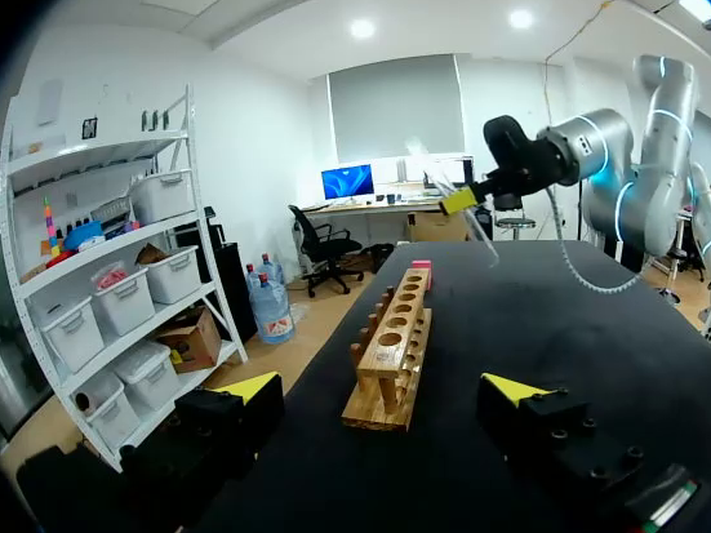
How much distance separates the camera from the spot at (205, 120)? I need it in metres.
1.76 m
Distance from camera to the spot at (155, 249): does it exceed 0.56 m?
yes
So how far away from us is the spot at (502, 469) in this picture? I need it in metres.
0.16 m
Estimate the camera's range to the spot at (272, 320). I need it in metres.
1.77 m
Okay, the spot at (190, 142) versus the spot at (549, 97): which one's closer to the camera?
the spot at (190, 142)
Tell me the distance from the viewpoint to the spot at (301, 75). I need it in metres.
2.59 m
